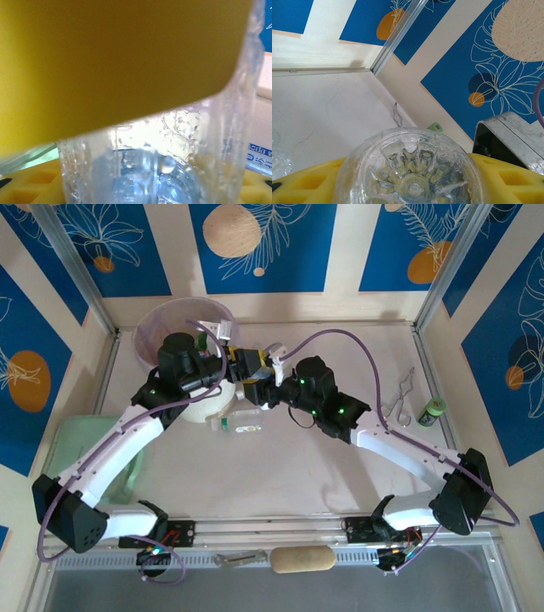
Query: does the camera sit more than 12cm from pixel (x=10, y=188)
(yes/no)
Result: No.
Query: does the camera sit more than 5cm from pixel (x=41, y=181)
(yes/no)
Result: Yes.
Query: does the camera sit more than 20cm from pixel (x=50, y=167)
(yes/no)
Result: No.
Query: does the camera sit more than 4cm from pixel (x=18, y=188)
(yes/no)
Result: Yes.
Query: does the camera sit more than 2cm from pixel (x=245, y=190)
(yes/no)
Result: Yes.
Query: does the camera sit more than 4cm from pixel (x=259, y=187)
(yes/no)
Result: Yes.
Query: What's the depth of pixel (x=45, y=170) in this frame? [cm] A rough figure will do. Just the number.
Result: 7
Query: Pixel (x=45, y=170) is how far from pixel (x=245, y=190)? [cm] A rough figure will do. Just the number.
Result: 8
